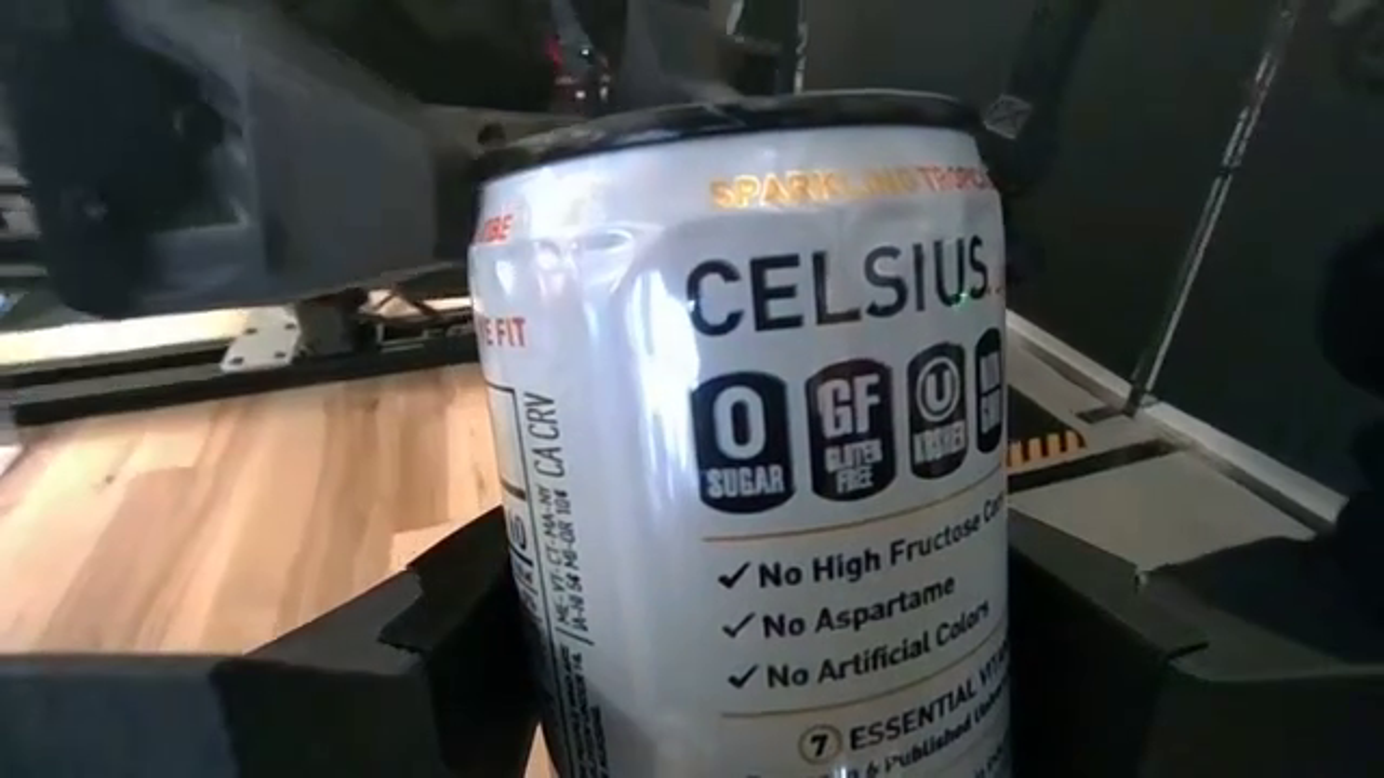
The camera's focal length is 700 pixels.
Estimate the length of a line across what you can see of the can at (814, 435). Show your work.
True size ≈ 5.1 cm
Edges: (496, 439), (1004, 433)
Size in pixels = √((1004 - 496)² + (439 - 433)²) = 508 px
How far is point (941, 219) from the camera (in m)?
0.061
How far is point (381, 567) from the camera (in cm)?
39.0
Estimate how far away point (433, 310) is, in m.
0.628
